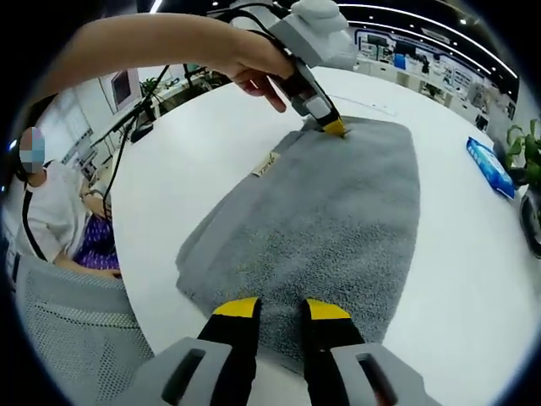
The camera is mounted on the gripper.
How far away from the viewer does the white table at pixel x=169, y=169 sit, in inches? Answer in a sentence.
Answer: The range from the camera to the white table at pixel x=169, y=169 is 10.1 inches.
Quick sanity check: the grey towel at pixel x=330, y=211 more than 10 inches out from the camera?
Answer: No
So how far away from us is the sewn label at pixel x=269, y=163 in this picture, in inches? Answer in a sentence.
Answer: The range from the camera to the sewn label at pixel x=269, y=163 is 7.9 inches.
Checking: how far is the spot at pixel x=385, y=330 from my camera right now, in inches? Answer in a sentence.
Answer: The scene depth at the spot at pixel x=385, y=330 is 3.7 inches.
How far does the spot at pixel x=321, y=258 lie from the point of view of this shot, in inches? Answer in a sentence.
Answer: The range from the camera to the spot at pixel x=321, y=258 is 4.9 inches.
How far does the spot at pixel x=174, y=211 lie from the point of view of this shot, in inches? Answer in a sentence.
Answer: The spot at pixel x=174, y=211 has a depth from the camera of 7.6 inches.
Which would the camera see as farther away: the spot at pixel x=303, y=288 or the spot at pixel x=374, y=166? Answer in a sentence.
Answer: Of the two, the spot at pixel x=303, y=288 and the spot at pixel x=374, y=166, the farther is the spot at pixel x=374, y=166.
